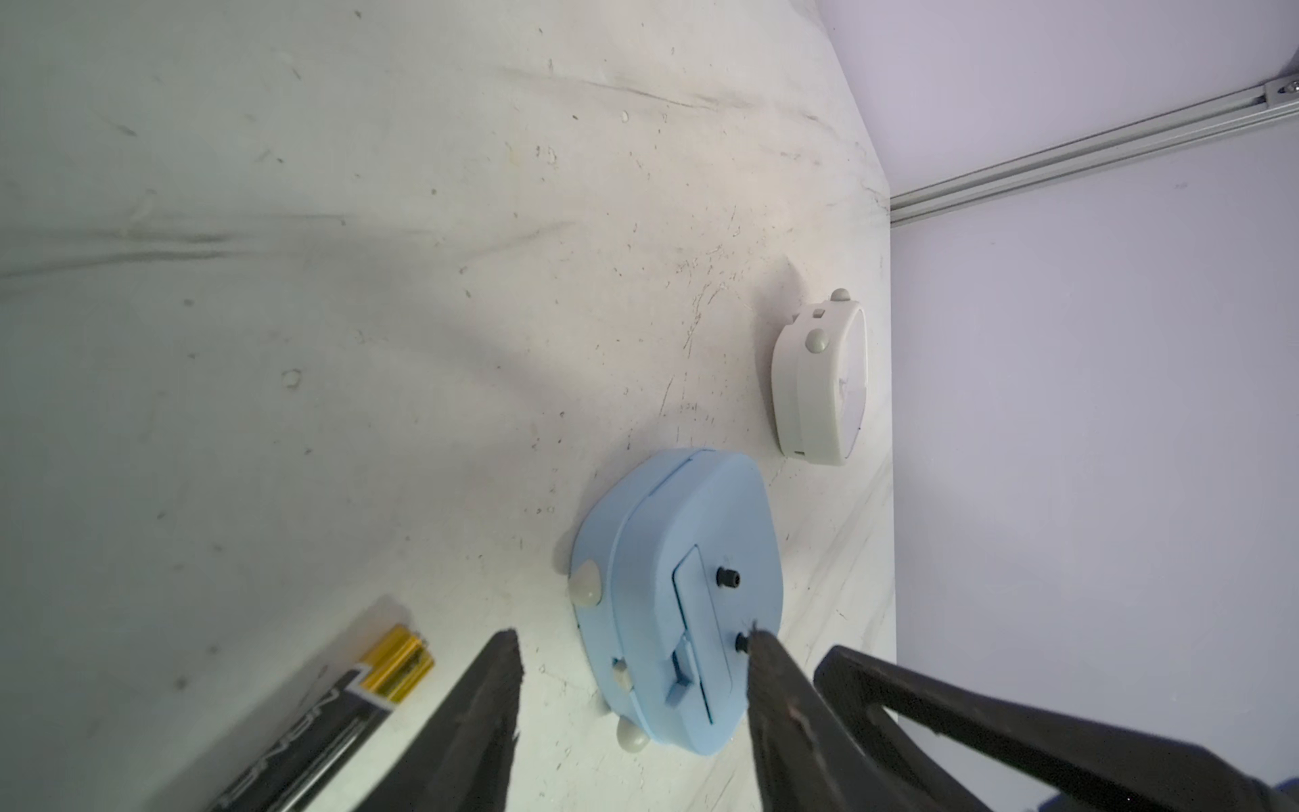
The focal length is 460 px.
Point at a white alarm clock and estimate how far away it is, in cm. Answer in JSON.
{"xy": [818, 362], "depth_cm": 26.6}
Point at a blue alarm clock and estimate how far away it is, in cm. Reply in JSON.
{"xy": [674, 570], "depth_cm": 14.9}
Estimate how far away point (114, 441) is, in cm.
8.3
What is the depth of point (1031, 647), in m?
0.533
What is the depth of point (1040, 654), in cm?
52.7
